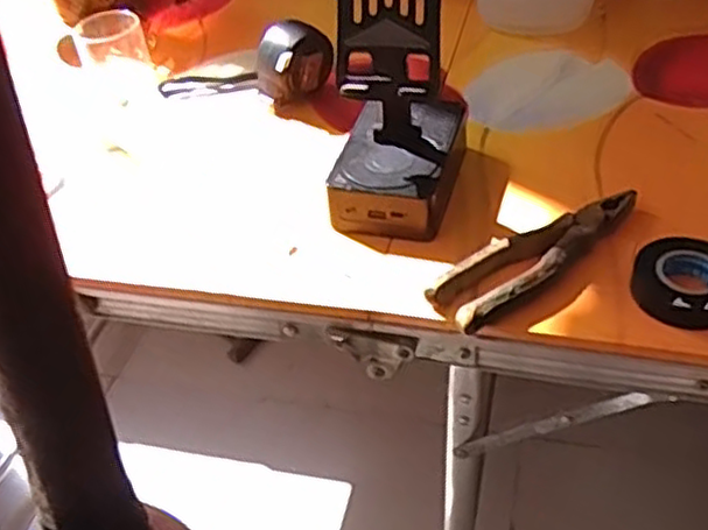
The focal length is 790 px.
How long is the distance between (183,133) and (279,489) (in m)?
0.530

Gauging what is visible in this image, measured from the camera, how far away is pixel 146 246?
658mm

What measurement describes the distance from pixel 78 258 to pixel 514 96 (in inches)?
14.96

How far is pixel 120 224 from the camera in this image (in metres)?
0.646

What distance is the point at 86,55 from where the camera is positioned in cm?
71.7

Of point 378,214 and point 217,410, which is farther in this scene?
point 217,410

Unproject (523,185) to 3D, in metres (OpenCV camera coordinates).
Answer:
(0.122, -0.057, 0.568)

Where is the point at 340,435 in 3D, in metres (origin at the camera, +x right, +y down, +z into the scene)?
(-0.020, 0.238, 1.105)

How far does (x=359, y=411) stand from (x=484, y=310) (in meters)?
0.654

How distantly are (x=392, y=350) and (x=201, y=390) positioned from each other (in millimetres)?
744

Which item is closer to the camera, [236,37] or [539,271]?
[539,271]

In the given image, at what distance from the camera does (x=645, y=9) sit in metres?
0.741

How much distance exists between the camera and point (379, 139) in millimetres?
554

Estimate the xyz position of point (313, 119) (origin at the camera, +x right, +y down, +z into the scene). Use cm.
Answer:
(-3.5, -12.6, 67.6)

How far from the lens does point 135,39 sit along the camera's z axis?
2.371 ft

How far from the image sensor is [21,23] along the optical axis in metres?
0.799

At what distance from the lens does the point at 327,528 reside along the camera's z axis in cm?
98.3

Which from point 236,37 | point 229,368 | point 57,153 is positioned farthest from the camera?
point 229,368

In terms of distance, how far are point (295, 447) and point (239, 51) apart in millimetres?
609

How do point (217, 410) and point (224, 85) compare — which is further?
point (217, 410)

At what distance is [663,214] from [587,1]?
0.291 meters

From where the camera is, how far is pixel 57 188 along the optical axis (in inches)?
24.27

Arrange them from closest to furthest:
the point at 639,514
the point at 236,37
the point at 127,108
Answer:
the point at 127,108
the point at 236,37
the point at 639,514
